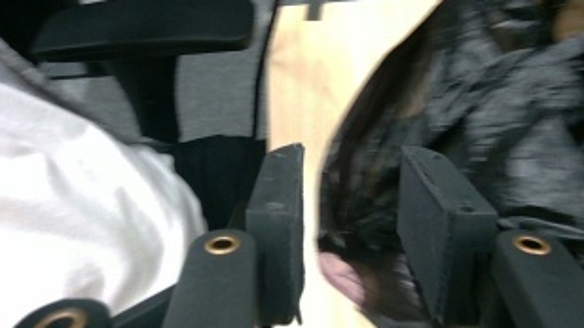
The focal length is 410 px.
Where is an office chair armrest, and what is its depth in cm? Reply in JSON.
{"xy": [179, 23], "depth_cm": 47.0}
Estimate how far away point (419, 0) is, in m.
0.582
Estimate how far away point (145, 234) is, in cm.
34.2
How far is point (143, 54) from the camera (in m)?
0.474
